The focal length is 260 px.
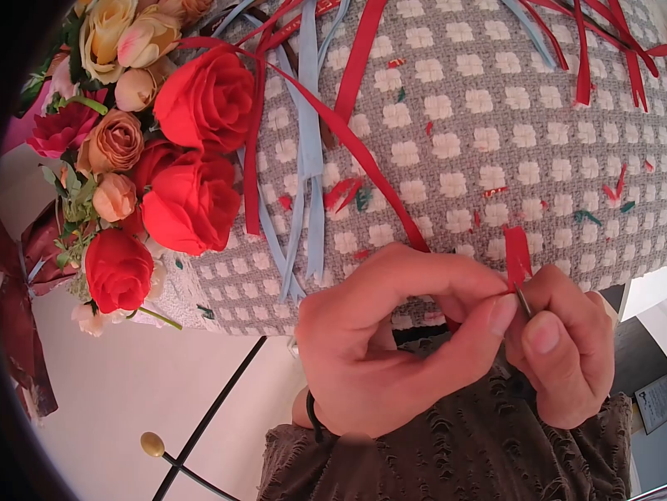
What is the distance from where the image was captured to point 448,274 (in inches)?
3.07

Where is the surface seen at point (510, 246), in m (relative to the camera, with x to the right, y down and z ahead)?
(0.057, -0.001, 0.070)

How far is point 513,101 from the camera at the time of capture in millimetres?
84

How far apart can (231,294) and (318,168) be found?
12.6cm

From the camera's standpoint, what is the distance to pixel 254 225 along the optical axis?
5.89 inches

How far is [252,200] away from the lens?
0.14m

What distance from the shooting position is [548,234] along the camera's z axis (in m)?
0.10

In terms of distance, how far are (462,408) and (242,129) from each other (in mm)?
304

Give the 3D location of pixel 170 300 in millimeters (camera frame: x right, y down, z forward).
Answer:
(-188, 55, 244)

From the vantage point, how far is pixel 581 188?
85 millimetres

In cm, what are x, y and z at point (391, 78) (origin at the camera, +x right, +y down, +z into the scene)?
(2.4, -8.2, 10.0)

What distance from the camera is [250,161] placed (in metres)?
0.14

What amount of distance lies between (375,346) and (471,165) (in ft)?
0.36

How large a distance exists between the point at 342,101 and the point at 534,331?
133mm

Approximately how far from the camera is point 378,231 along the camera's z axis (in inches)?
5.28

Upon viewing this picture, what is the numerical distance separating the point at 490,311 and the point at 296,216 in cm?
10.7

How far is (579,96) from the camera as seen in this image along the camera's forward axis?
6.3 centimetres

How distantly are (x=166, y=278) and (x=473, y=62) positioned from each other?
0.30 meters
